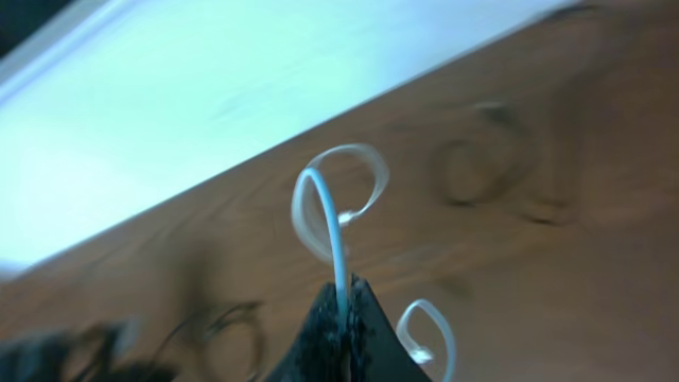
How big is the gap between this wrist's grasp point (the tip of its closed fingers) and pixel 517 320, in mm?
434

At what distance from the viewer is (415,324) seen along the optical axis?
0.487m

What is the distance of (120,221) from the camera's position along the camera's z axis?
2.775 ft

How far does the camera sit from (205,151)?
689 millimetres

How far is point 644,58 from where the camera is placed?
1.588ft

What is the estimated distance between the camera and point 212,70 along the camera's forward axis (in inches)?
21.10

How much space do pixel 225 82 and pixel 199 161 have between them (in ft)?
0.728

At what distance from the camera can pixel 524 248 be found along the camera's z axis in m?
0.463

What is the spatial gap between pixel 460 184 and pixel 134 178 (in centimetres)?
64.6

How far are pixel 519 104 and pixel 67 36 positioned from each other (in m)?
0.651

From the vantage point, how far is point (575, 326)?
409 millimetres

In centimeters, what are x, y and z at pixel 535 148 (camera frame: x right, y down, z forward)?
(29.2, -6.1, 50.4)

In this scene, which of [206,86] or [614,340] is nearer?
[614,340]

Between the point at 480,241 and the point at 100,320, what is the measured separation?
0.815 metres

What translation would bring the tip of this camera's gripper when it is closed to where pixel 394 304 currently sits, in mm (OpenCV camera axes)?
(86, 135, 414)

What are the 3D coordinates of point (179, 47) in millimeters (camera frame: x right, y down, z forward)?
(-225, -204, 491)

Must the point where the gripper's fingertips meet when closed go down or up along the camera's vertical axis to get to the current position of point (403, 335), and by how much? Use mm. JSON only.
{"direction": "down", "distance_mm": 173}

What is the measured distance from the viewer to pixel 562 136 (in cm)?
49.3

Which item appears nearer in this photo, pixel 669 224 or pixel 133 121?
pixel 669 224

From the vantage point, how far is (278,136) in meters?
0.697

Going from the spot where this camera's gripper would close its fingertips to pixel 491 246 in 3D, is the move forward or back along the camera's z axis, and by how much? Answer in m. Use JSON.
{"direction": "forward", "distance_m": 0.386}

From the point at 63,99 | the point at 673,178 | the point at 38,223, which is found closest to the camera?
the point at 673,178

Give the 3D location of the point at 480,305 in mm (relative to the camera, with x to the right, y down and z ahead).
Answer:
(193, 155, 461)

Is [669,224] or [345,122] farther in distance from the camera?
[345,122]

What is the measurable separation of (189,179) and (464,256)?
58.7cm

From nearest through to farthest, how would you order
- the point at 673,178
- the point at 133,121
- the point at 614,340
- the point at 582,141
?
the point at 614,340
the point at 673,178
the point at 582,141
the point at 133,121

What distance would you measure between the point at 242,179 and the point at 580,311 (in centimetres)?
61.4
